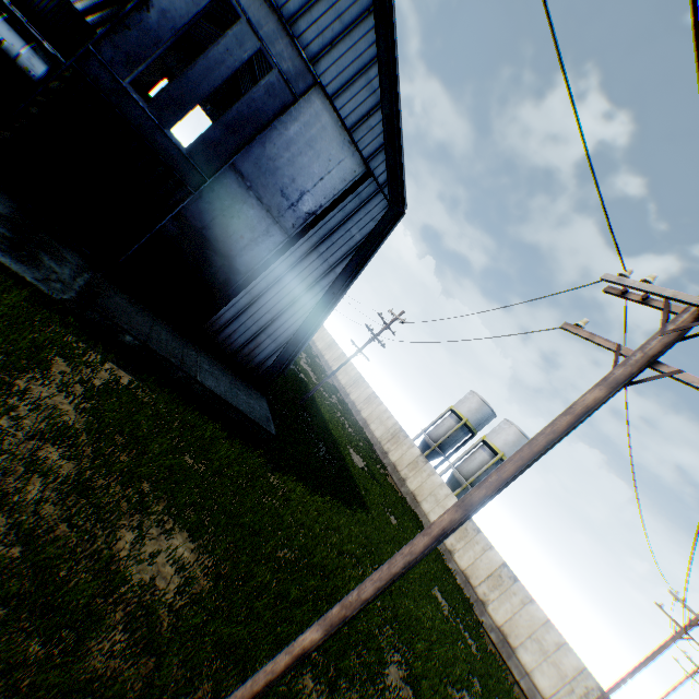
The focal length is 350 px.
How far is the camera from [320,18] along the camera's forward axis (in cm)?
1220

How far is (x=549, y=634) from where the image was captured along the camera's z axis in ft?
67.6

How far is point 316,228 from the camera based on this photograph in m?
15.3

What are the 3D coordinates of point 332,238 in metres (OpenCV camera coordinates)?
(-0.76, -4.99, 15.74)

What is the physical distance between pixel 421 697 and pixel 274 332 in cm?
1417

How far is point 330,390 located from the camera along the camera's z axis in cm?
3947

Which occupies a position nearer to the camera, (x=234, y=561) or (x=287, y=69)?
(x=234, y=561)

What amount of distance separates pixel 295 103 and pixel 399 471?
97.9ft

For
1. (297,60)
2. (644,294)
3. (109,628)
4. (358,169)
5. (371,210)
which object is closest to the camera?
(644,294)

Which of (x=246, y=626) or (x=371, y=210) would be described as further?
(x=371, y=210)

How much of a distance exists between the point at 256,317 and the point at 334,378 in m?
32.8

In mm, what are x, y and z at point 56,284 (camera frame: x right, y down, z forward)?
(-8784, -1947, 10469)

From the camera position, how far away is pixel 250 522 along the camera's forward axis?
33.0ft

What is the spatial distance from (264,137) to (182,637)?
14.8 metres

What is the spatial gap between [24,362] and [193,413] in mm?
4874

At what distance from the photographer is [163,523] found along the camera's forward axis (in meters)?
7.61

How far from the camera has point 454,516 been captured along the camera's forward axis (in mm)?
4359

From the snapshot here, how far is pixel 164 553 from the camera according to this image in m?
7.30

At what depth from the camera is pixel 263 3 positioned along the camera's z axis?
11398 mm

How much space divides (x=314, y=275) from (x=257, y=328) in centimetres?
360

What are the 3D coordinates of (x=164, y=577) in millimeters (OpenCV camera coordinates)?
(-3662, 4505, 6914)

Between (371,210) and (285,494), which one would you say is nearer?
(285,494)

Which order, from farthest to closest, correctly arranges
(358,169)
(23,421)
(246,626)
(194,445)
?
(358,169) → (194,445) → (246,626) → (23,421)
